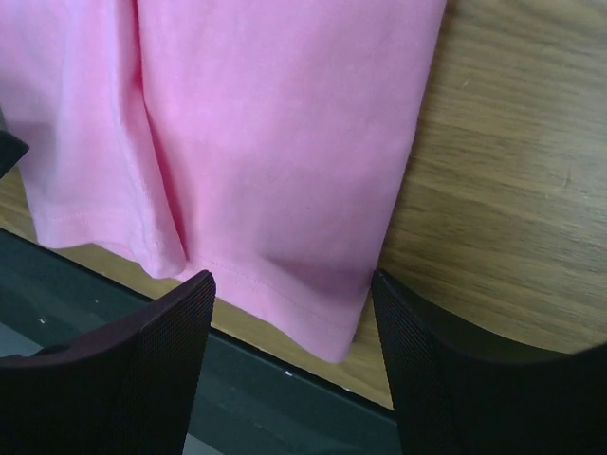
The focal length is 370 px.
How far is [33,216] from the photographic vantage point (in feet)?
0.73

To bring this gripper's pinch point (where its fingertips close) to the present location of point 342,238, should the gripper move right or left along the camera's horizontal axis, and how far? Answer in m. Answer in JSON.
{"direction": "right", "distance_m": 0.021}

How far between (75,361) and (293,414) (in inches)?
7.49

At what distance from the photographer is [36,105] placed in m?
0.19

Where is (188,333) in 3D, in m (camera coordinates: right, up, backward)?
(-0.037, -0.033, -0.117)

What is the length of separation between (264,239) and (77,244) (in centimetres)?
13.0

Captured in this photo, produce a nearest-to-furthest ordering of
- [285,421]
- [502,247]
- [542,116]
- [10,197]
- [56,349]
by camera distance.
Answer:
1. [56,349]
2. [542,116]
3. [502,247]
4. [285,421]
5. [10,197]

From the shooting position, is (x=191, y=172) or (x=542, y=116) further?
(x=191, y=172)

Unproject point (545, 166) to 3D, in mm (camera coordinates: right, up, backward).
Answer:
(73, 19, -112)

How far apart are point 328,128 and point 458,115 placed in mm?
42

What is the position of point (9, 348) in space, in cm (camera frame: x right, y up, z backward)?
(-31.4, -12.6, -39.0)

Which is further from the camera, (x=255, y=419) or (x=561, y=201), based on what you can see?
(x=255, y=419)

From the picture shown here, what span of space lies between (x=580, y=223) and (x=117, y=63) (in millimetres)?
175

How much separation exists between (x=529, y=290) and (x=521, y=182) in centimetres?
4.1

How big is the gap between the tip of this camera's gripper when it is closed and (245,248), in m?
0.03

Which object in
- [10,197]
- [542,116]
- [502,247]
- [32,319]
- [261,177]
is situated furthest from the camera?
[32,319]

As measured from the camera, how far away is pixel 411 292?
11.8cm

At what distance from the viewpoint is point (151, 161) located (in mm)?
161

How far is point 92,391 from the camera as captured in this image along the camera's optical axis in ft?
0.22

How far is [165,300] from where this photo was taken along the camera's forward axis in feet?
0.37

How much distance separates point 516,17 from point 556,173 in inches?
1.83

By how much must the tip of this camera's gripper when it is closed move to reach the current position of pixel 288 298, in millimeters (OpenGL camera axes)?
(-2, -12, -23)

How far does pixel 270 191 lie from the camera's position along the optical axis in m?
0.15

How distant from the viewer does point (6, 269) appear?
0.31 meters

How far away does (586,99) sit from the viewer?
101 mm

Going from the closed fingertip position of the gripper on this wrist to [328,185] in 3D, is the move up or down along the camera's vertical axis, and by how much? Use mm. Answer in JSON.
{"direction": "up", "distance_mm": 36}

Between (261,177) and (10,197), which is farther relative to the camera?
(10,197)
